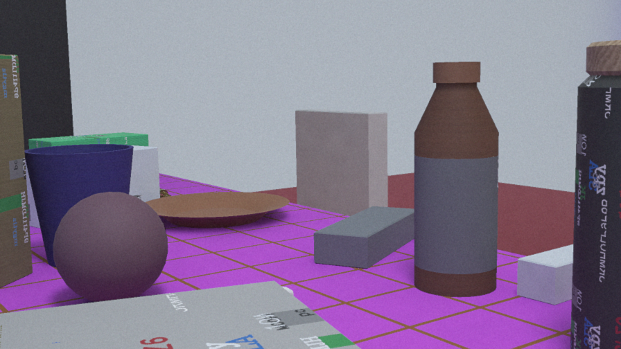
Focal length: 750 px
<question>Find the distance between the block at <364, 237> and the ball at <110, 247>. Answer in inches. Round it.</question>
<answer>7</answer>
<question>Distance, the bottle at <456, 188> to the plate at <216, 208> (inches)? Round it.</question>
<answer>15</answer>
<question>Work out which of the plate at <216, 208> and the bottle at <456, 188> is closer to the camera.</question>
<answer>bottle</answer>
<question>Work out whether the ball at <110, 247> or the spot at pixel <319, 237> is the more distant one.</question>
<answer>spot at pixel <319, 237></answer>
